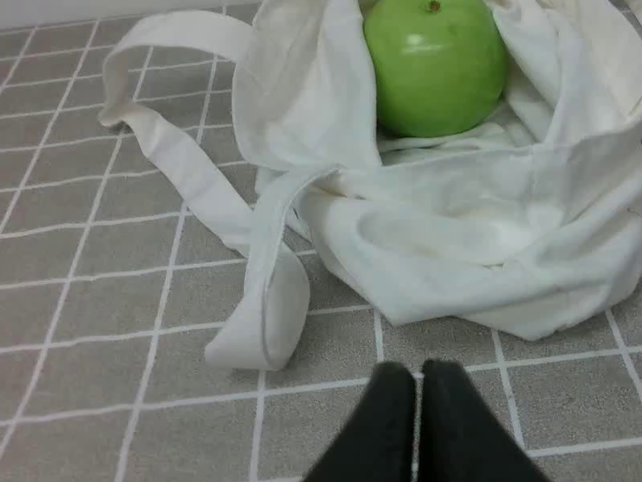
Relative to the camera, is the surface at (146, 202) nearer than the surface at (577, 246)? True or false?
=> False.
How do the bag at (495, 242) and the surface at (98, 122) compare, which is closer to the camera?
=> The bag at (495, 242).
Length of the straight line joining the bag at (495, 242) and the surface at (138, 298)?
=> 16.6cm.
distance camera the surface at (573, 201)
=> 28.2cm.
